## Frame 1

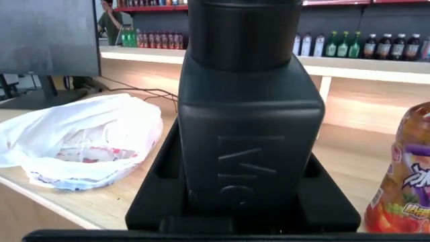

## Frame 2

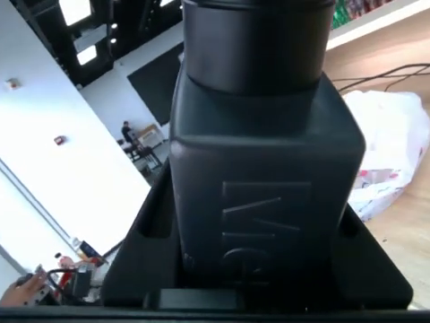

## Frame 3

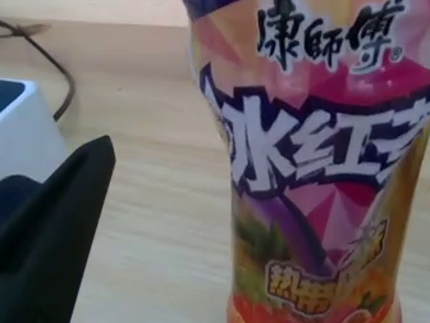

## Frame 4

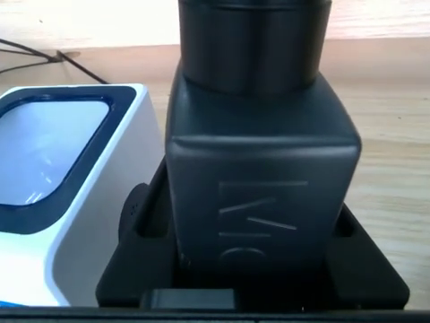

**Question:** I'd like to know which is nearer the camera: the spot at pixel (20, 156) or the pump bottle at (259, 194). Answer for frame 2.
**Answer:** pump bottle at (259, 194)

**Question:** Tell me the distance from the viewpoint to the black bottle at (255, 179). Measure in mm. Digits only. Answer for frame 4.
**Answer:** 58

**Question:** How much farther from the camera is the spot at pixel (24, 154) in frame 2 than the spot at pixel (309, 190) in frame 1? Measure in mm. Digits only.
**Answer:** 3268

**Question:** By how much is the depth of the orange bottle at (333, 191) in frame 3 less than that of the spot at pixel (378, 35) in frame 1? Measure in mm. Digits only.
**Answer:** 1702

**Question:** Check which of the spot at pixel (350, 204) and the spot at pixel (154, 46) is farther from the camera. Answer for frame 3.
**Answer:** spot at pixel (154, 46)

